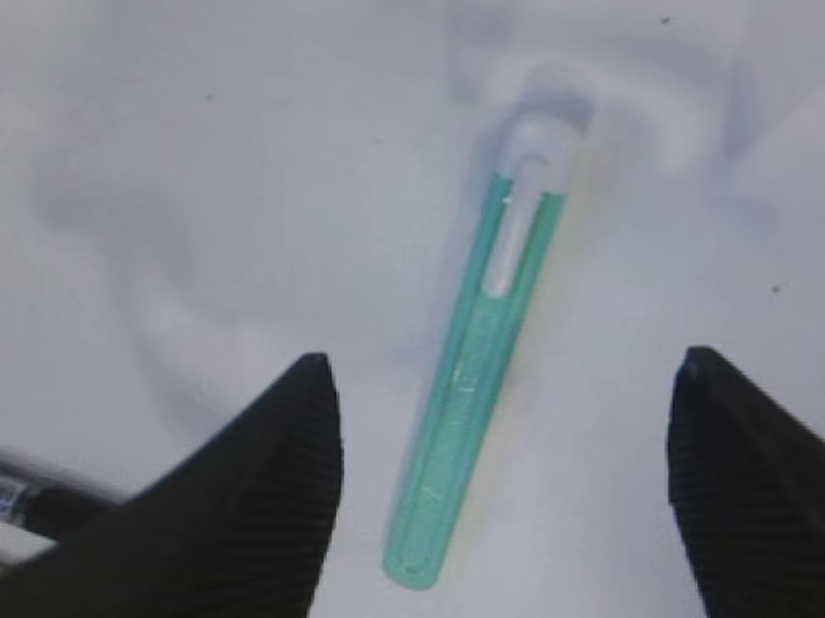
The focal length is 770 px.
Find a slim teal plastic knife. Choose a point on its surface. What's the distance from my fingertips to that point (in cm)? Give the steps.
Where the fingertips would meet: pixel (498, 372), depth: about 12.1 cm
Slim teal plastic knife: pixel (522, 209), depth: about 14.8 cm
Forward = object depth - fingertip depth = 14.8 - 12.1 = 2.7 cm
Right of the fingertips: about 0.4 cm
Down from the fingertips: about -2.6 cm
Straight-line distance = sqrt(forward^2 + right^2 + down^2) = sqrt(2.7^2 + 0.4^2 + (-2.6)^2) = 3.8 cm
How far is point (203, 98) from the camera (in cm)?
16.8
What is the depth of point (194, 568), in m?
0.068
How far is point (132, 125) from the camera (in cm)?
17.3
